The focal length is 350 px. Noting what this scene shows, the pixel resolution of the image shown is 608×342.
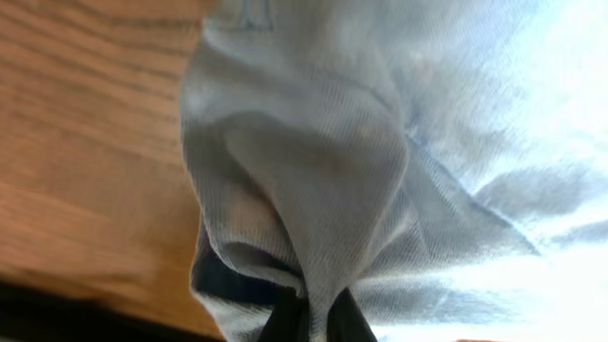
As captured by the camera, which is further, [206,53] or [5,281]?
[5,281]

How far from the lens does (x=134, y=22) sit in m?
0.10

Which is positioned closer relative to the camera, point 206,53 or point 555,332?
point 206,53

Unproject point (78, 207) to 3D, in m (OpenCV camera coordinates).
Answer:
(-0.098, 0.016, 0.156)

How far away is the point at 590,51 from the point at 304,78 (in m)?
0.09

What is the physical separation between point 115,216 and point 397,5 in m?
0.14

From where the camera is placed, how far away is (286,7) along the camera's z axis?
9.6cm

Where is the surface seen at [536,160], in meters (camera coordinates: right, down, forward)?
(0.085, -0.004, 0.123)

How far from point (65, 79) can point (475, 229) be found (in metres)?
0.16

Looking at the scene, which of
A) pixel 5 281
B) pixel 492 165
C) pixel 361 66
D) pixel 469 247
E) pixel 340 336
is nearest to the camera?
pixel 340 336

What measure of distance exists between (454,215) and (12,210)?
0.19 m

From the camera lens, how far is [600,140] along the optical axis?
11.7 centimetres

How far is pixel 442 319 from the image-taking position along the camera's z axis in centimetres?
17.4

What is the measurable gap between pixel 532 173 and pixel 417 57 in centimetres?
6.6

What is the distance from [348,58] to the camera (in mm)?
103

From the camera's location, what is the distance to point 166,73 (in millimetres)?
113

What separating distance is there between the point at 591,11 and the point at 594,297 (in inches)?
6.01

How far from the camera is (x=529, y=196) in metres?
0.13

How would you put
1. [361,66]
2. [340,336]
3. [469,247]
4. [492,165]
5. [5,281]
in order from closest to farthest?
[340,336], [361,66], [492,165], [469,247], [5,281]

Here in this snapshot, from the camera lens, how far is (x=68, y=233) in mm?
168

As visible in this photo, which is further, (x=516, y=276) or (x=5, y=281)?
(x=5, y=281)

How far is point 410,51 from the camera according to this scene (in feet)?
0.33

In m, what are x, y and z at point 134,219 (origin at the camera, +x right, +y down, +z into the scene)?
(-0.075, 0.022, 0.158)
